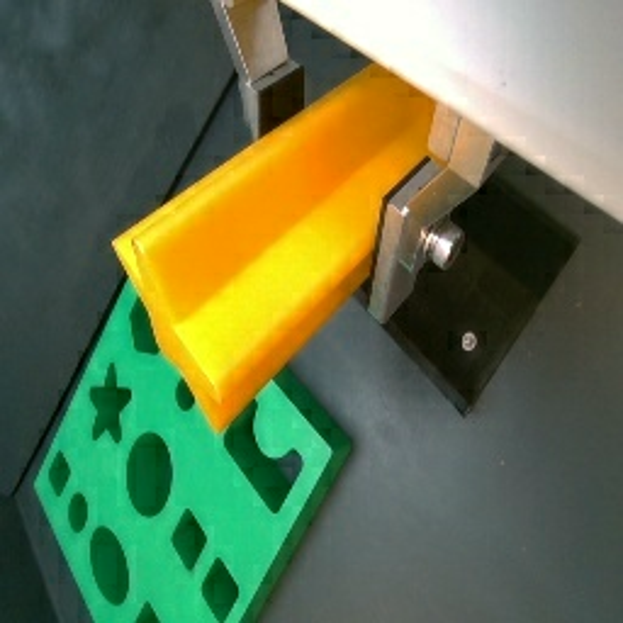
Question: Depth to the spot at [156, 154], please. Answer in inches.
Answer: Somewhere near 15.6 inches.

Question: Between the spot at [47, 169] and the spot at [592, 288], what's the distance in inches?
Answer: I get 18.7 inches.

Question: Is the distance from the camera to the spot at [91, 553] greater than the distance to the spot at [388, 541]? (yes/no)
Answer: yes

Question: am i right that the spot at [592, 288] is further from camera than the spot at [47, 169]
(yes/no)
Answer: no

